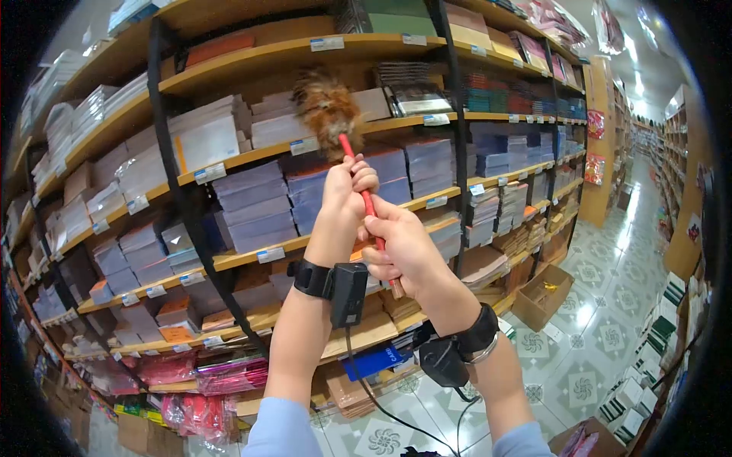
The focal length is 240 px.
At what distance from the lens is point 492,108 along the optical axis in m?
0.824

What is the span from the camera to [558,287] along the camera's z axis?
1499 mm

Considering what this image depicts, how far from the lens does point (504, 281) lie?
1627 mm

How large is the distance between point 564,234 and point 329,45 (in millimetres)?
2787

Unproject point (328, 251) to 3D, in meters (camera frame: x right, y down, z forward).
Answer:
(-0.035, 0.028, 0.260)

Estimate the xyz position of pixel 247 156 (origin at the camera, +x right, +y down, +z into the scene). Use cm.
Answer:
(-28.3, -17.5, 52.3)

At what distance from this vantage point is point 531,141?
92.1 centimetres

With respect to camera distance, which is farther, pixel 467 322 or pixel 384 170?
pixel 384 170

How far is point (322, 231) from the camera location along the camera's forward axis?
26.4 cm

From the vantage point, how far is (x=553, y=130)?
97.0 cm

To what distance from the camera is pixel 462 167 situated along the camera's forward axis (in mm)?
779

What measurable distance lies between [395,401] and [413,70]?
1740 mm

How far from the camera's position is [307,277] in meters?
0.251

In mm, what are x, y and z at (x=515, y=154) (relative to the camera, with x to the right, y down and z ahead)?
(750, -347, 921)

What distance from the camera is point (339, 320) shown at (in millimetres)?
233

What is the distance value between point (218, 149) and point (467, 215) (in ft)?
2.918

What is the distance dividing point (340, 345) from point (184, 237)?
0.785m

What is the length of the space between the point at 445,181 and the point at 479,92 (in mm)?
421

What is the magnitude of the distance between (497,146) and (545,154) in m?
0.525
